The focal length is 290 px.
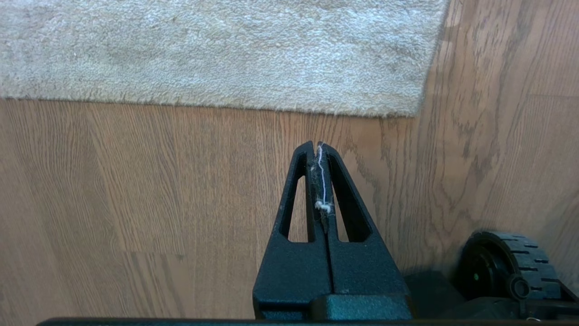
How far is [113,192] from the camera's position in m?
0.501

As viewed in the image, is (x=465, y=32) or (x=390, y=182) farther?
(x=390, y=182)

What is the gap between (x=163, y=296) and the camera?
0.597 metres

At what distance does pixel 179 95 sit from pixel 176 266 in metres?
0.333

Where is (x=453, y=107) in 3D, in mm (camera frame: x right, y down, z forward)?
(236, -87, 422)

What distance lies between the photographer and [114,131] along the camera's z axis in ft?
1.486

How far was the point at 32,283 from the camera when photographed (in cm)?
60.5

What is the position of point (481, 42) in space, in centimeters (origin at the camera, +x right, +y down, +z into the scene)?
(25.5, -16.6, 38.5)

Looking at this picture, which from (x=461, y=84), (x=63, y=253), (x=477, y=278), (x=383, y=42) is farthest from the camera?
(x=63, y=253)

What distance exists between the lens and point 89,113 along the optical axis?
444 millimetres

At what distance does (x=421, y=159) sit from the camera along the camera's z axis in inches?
17.96

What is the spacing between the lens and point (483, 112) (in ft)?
1.388

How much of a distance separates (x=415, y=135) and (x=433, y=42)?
130 millimetres

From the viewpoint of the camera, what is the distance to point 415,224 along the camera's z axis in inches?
19.94

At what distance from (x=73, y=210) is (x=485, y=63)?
70.4 cm

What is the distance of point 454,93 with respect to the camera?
414 millimetres

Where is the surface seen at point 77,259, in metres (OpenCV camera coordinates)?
(-0.417, 0.180, 0.572)

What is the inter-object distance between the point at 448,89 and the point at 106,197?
573mm

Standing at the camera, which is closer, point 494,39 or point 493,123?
point 494,39

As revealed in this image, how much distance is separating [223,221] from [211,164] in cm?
10.9

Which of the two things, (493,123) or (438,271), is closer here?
(493,123)

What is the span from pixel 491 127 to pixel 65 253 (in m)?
0.783

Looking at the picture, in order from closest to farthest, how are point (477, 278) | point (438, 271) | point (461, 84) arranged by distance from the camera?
point (461, 84)
point (477, 278)
point (438, 271)
